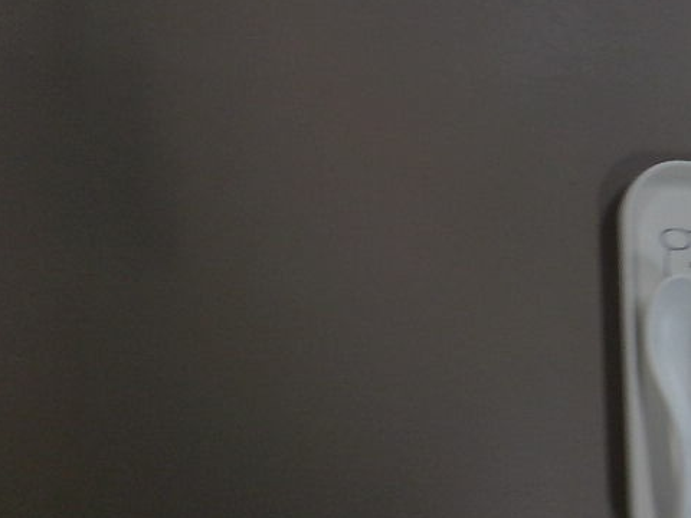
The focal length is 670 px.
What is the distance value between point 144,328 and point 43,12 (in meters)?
0.157

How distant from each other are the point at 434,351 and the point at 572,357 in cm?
7.5

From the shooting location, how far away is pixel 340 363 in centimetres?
33.4

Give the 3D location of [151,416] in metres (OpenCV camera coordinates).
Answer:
(-0.091, 0.074, 0.322)

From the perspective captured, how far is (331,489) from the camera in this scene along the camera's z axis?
1.085 feet

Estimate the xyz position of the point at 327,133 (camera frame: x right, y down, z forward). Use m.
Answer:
(-0.009, -0.064, 0.339)

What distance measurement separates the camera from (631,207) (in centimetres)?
34.7

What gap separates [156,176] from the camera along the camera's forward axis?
32.7cm

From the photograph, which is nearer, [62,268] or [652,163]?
[62,268]

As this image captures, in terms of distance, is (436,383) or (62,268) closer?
(62,268)

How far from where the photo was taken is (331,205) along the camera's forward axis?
1.108 feet

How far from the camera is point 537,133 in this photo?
35.4cm

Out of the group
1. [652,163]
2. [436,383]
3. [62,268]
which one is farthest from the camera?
[652,163]

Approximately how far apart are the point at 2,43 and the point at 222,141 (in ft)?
0.359

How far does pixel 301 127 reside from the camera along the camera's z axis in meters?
0.337

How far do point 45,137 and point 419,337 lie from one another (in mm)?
204

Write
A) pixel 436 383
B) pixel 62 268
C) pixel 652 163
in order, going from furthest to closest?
pixel 652 163 → pixel 436 383 → pixel 62 268

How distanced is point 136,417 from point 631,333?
250 millimetres

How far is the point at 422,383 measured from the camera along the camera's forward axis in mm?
339

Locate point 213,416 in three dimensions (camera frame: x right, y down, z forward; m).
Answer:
(-0.063, 0.075, 0.325)

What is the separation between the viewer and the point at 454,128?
1.142 ft

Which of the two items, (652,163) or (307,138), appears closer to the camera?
(307,138)

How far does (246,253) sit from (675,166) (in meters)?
0.234
